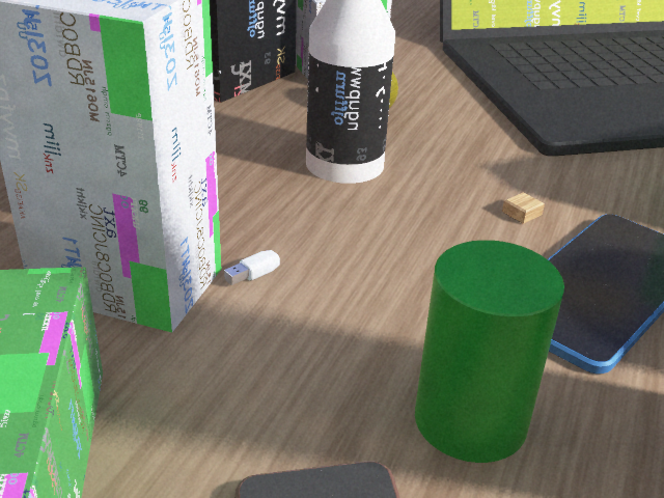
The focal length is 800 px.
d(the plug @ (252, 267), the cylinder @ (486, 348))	179 millimetres
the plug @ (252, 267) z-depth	464 millimetres
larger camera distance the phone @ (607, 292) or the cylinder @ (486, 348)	the phone
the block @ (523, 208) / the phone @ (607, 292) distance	92 millimetres
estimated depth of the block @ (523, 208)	531 millimetres
